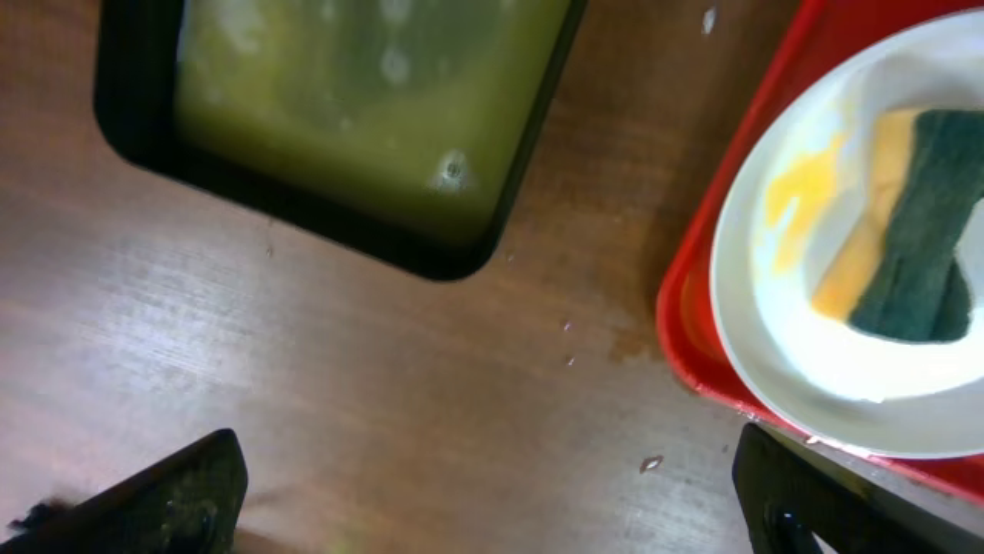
- Going by the picture, should the white plate located at x=886, y=397 be shifted right or left to make it less off-centre? Return JSON.
- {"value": "left"}
- To move the red tray located at x=838, y=25 farther from the frame's centre, would a left or right pan of the camera help? Return JSON.
- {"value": "left"}
- If this photo were flipped vertically, which side would the red tray located at x=838, y=25 be on, left or right? Return JSON.
- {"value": "right"}
